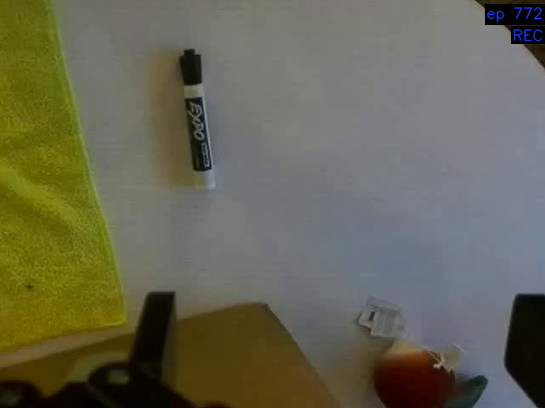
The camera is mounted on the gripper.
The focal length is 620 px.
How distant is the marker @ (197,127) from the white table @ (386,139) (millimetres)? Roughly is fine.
Somewhere around 188mm.
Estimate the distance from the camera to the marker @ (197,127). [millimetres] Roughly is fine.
545mm from the camera.
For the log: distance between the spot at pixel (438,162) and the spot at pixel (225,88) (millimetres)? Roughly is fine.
About 232mm apart.
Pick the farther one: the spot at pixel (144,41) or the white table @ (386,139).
The white table @ (386,139) is more distant.
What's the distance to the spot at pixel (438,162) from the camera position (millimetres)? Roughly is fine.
Close to 636mm.
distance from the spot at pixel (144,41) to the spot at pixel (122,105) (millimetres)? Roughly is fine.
My estimate is 56mm.
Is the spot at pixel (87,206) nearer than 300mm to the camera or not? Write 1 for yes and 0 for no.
0
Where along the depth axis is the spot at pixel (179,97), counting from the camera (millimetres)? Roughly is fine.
I'd estimate 540mm.
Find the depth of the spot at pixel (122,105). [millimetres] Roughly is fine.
Its depth is about 526mm.
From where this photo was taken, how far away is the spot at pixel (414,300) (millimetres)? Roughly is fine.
684mm from the camera.
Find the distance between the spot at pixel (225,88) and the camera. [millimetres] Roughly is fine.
I'd estimate 550mm.
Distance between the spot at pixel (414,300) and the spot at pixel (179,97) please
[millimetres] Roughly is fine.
Estimated: 339mm.
